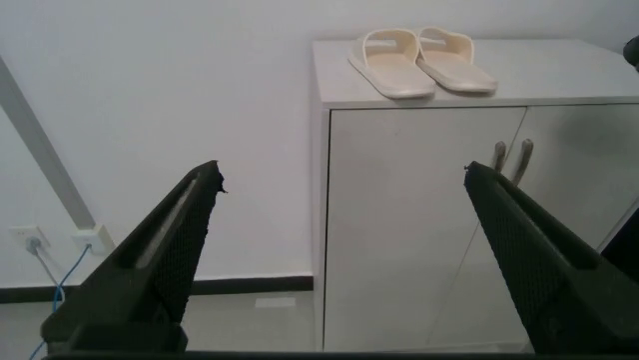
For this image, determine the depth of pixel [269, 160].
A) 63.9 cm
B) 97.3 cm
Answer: A)
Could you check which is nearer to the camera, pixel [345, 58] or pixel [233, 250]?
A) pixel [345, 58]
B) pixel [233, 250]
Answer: A)
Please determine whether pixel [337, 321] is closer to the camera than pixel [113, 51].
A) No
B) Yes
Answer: A)
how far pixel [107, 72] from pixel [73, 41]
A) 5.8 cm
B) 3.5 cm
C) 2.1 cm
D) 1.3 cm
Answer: A)
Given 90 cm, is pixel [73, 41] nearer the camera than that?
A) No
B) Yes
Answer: B)
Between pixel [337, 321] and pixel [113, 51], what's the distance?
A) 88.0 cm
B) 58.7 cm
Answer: B)
